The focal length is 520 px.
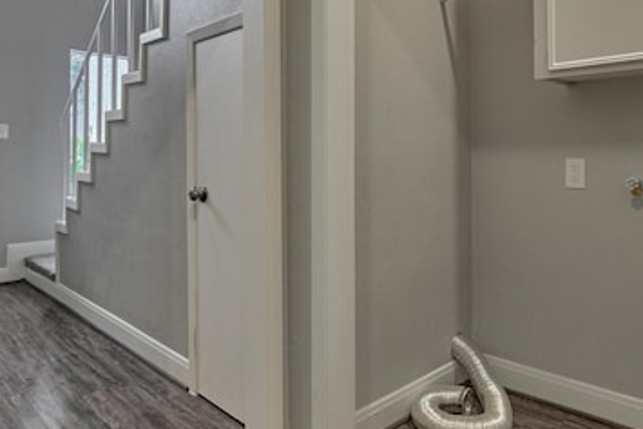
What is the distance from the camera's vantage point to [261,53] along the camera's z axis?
1661mm

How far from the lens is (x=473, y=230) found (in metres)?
2.59

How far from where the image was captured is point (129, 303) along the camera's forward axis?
3167 millimetres

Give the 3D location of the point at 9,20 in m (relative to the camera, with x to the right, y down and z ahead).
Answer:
(-2.69, -1.70, 4.52)

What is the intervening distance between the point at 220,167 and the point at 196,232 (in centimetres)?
38

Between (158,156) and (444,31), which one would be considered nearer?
(444,31)

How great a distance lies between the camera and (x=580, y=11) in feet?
6.00

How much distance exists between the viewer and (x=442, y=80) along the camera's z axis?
235cm

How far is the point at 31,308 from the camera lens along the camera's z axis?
3981 mm

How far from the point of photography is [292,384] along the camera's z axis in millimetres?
1845

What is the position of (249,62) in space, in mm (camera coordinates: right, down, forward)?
(-242, -518, 1721)

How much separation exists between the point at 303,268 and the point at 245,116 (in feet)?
1.81

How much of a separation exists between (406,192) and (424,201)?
0.42ft

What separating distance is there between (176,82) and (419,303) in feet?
5.23

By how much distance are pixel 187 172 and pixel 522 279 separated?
1.67 metres

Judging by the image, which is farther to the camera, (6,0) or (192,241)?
(6,0)

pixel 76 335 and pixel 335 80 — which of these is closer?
pixel 335 80

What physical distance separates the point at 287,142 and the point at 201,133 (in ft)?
2.54

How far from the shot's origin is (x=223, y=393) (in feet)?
7.98

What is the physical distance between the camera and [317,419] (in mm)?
1756

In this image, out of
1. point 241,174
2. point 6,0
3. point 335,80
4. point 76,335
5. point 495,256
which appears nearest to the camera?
point 335,80

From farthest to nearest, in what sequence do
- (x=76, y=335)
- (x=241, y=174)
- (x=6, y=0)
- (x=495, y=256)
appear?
(x=6, y=0) → (x=76, y=335) → (x=495, y=256) → (x=241, y=174)

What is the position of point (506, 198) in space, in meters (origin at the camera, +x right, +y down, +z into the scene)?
(0.89, -0.09, 2.46)
